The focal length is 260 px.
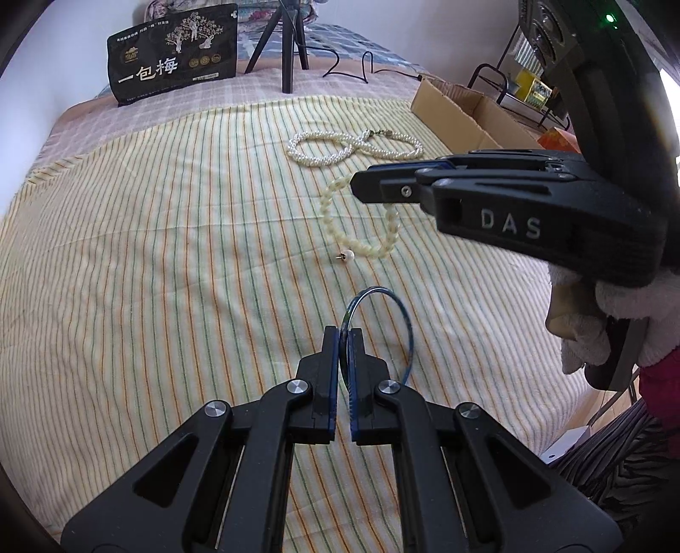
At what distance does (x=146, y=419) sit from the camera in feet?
0.35

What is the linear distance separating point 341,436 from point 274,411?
93mm

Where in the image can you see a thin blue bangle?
[400, 311]

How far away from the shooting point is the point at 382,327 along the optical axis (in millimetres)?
171

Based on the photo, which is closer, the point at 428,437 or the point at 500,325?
the point at 428,437

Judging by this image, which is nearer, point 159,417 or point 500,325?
point 159,417

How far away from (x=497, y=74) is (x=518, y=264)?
88.36 inches

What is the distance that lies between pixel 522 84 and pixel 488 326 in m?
2.35

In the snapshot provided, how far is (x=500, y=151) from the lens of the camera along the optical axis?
0.398 feet

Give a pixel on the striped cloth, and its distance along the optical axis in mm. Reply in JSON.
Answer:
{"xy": [149, 255], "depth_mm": 157}

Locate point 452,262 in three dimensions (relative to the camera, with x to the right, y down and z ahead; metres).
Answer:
(0.096, -0.005, 0.211)

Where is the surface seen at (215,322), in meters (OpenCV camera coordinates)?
(-0.079, 0.034, 0.149)

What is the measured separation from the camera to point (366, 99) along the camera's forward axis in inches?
13.46

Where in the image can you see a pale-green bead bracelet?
[383,230]

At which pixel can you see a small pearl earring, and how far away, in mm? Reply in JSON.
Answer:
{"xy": [347, 256], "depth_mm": 192}

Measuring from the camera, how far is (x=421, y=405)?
0.06 meters

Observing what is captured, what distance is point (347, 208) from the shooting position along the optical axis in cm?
21.6

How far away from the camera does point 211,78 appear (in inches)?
12.62

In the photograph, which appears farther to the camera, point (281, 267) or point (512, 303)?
point (512, 303)

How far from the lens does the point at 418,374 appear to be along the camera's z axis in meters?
0.16

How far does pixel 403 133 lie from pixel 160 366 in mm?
356
